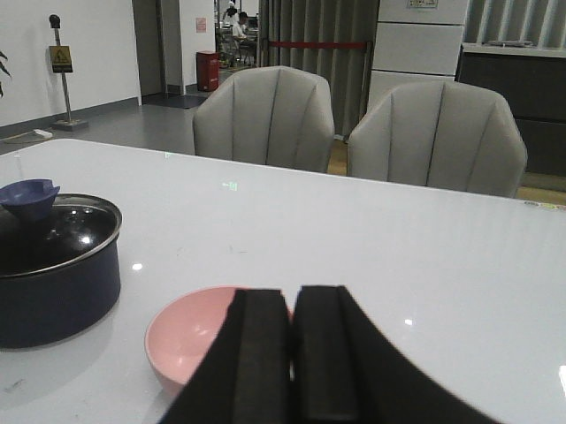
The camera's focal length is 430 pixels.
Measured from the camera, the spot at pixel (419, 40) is 294.3 centimetres away.
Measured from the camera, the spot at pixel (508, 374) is 43.2 centimetres away.
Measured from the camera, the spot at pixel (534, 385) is 41.9 centimetres away.
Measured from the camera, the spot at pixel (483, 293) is 55.9 centimetres away.
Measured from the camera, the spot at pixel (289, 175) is 95.1 centimetres away.
